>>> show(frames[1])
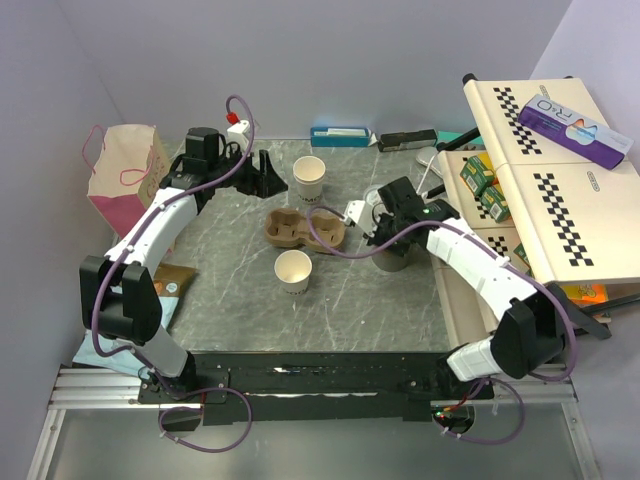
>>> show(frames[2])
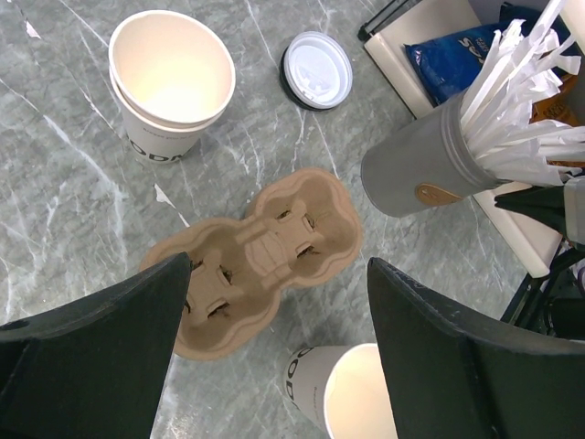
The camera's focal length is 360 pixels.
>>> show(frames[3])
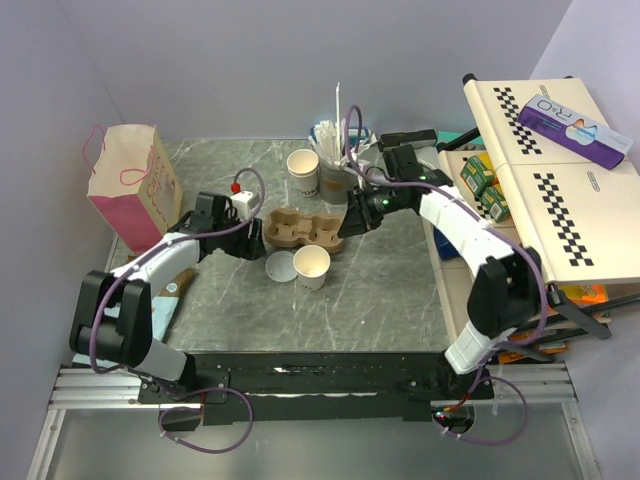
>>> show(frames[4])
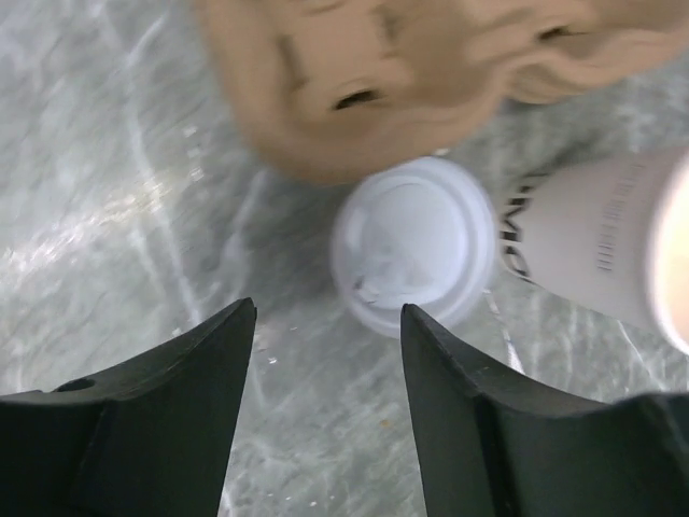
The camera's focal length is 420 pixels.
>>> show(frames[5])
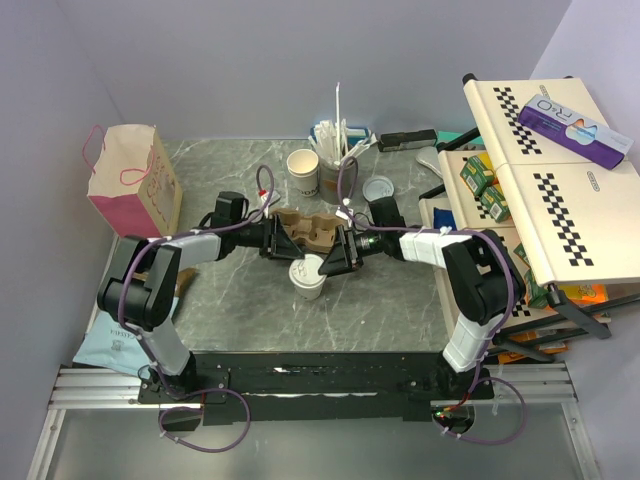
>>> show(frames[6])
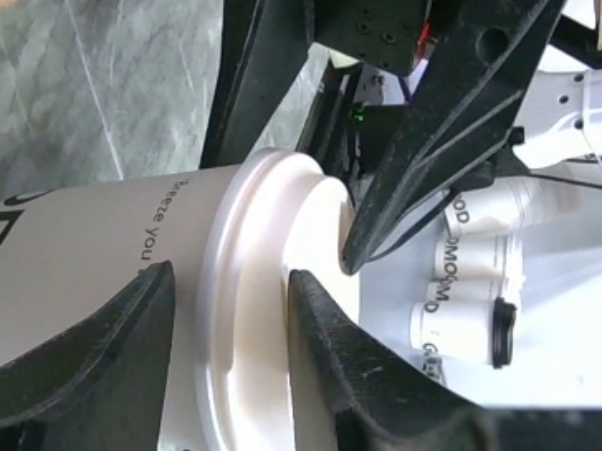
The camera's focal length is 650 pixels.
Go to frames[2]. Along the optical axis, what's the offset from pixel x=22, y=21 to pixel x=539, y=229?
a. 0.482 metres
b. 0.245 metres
b

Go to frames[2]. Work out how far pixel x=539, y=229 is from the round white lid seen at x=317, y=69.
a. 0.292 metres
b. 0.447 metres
b

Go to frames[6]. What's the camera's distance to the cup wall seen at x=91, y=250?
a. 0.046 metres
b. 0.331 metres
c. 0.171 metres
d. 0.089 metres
c

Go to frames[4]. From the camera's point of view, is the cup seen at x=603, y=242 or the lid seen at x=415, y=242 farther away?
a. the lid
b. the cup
a

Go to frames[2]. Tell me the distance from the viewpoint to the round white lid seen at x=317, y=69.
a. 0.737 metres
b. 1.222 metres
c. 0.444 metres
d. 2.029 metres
c

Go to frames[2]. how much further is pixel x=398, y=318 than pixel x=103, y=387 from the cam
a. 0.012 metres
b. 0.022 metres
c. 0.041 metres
b

